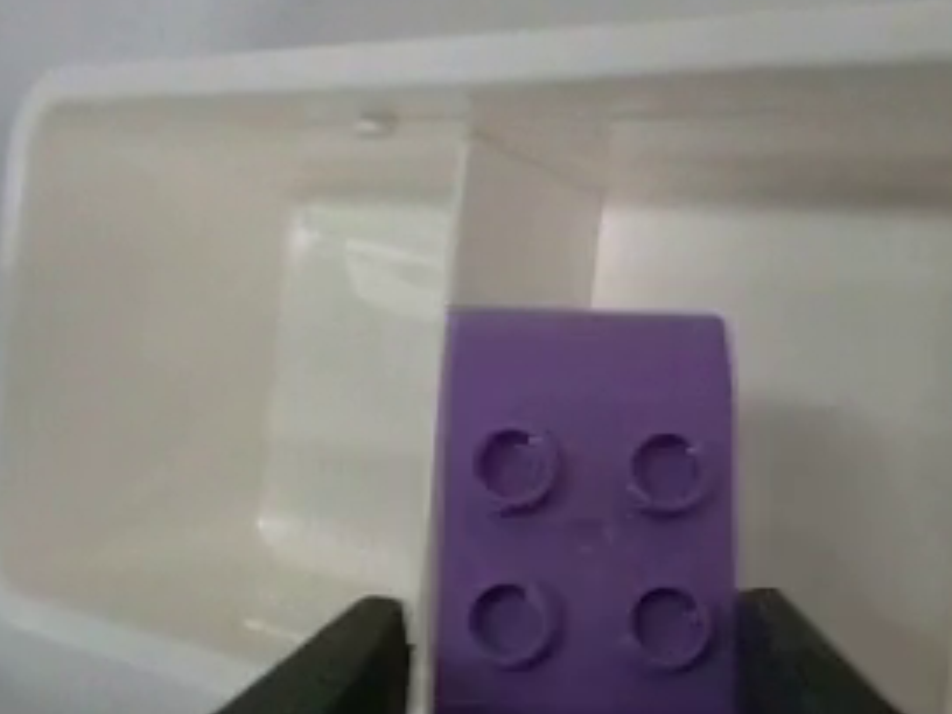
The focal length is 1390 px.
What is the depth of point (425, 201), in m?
0.26
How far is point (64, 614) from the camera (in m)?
0.23
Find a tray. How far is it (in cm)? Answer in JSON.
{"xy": [159, 155], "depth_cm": 25.9}
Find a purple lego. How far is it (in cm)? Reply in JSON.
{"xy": [582, 523], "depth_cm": 14.3}
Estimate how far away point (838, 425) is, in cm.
21.7
